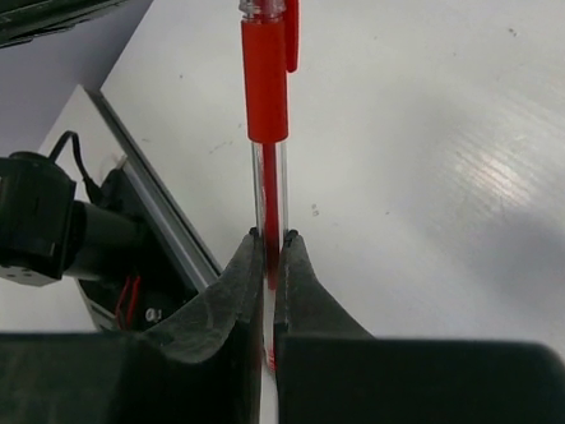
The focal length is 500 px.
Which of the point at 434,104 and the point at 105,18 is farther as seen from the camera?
the point at 105,18

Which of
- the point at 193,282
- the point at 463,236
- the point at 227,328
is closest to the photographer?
the point at 227,328

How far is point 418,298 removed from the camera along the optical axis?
27.2 centimetres

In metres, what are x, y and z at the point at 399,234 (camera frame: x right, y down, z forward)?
(0.068, 0.013, 0.290)

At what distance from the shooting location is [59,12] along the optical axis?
10.7cm

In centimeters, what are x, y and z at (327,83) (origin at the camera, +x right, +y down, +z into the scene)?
(3.3, -9.3, 36.0)

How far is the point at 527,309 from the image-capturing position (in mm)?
235

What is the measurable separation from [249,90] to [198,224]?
0.980 ft

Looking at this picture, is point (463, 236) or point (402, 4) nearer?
point (463, 236)

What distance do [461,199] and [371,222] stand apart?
0.186ft

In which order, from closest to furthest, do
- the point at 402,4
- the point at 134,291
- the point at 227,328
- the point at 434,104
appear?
the point at 227,328, the point at 434,104, the point at 402,4, the point at 134,291

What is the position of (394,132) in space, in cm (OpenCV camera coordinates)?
(7.0, -5.0, 31.0)

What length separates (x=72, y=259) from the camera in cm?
39.2

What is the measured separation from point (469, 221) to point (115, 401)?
0.256m

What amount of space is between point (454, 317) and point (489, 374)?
240 mm

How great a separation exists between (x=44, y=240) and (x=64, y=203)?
1.27 inches

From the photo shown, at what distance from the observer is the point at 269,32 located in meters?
0.114

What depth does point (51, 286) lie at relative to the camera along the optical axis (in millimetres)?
552

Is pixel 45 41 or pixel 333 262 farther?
pixel 45 41

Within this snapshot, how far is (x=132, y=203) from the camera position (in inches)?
18.52

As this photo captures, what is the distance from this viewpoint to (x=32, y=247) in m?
0.346

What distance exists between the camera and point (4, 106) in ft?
2.027
